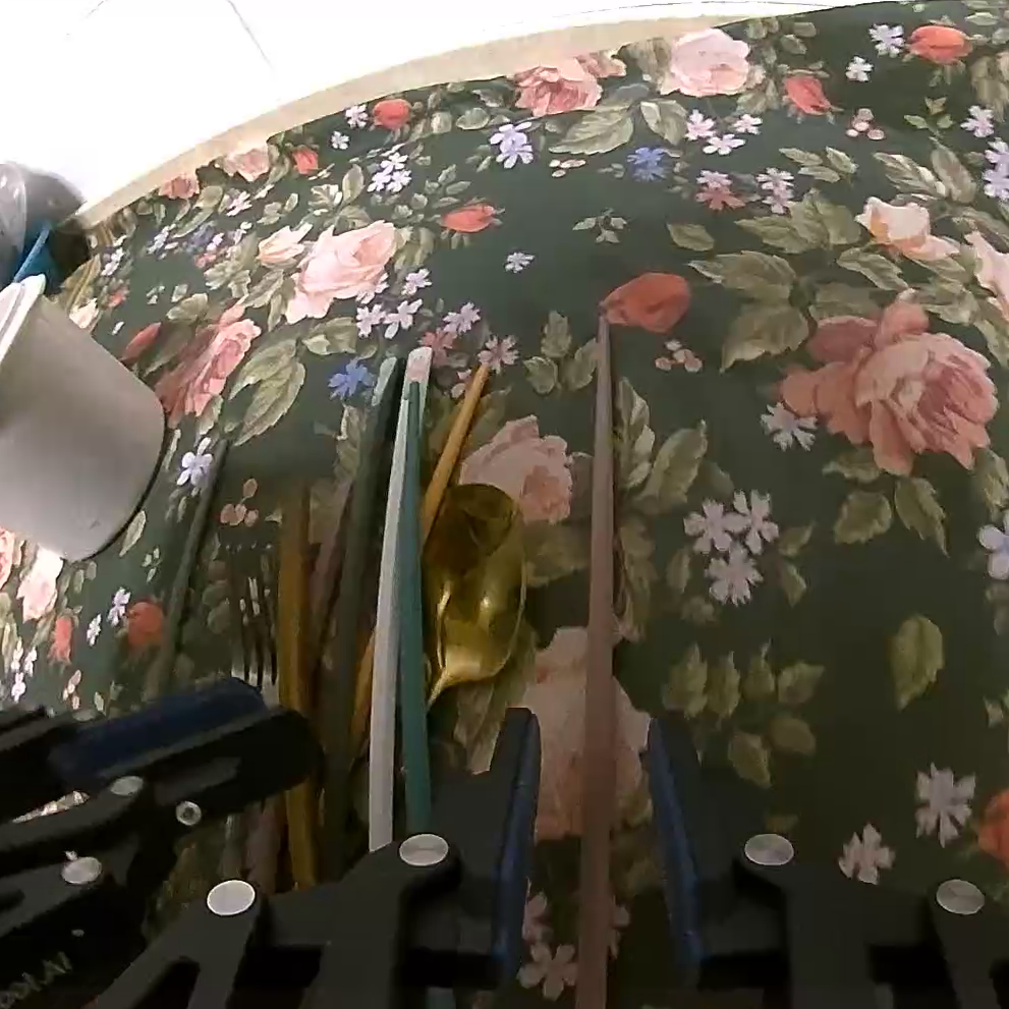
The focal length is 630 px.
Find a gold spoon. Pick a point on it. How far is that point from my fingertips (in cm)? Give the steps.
Where the fingertips would meet: at (589, 750), depth ≈ 12.9 cm
Gold spoon: at (475, 544), depth ≈ 15.0 cm
Ahead = object depth − fingertip depth = 15.0 − 12.9 = 2.1 cm
Right of the fingertips ≈ -2.7 cm
Down from the fingertips ≈ -4.4 cm
Distance = √(ahead² + right² + down²) = √(2.1² + (-2.7)² + (-4.4)²) = 5.6 cm
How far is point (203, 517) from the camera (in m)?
0.188
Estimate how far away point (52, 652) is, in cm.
19.4
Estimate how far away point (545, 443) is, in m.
0.167
